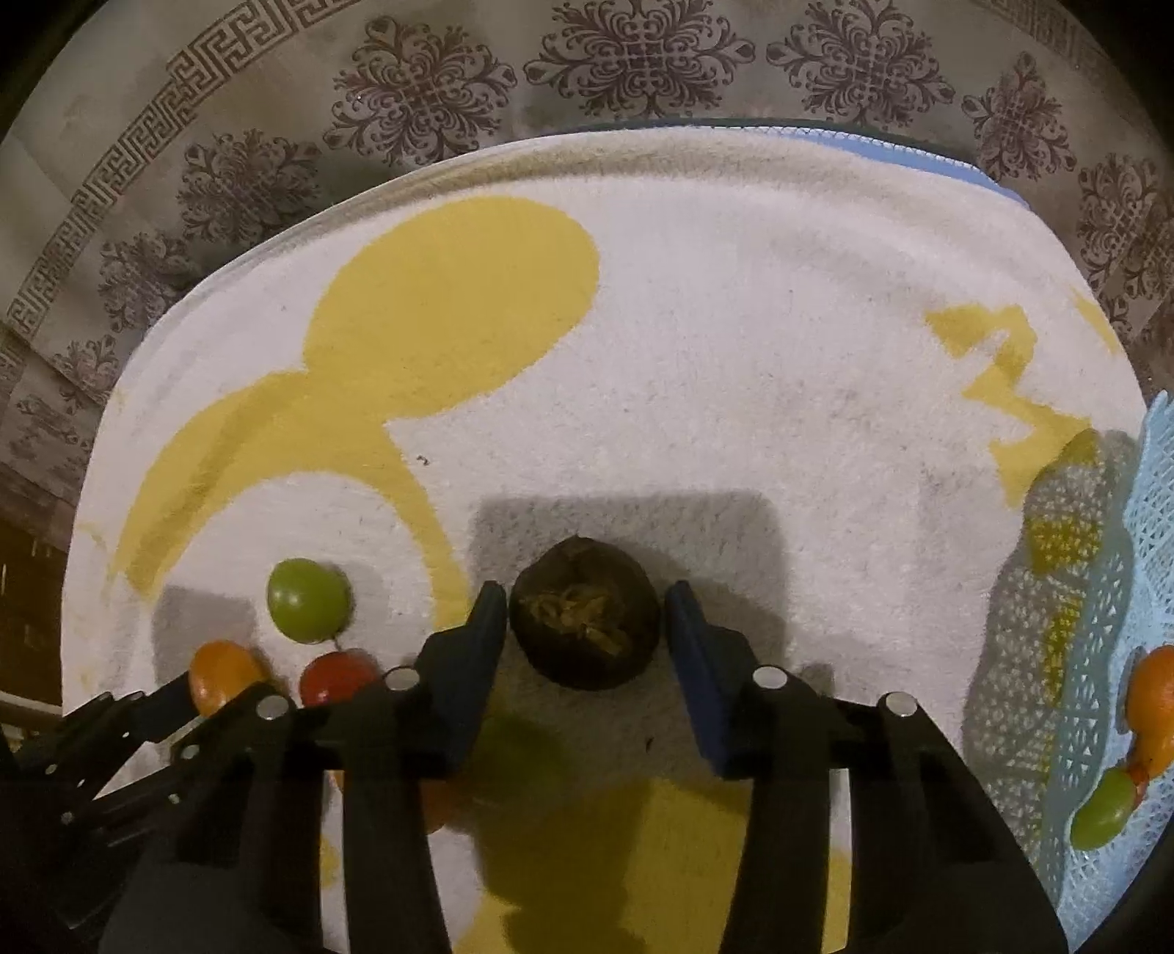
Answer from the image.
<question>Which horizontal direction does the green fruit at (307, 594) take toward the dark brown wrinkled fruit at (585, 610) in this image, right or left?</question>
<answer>right</answer>
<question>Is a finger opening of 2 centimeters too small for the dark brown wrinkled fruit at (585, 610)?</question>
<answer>yes</answer>
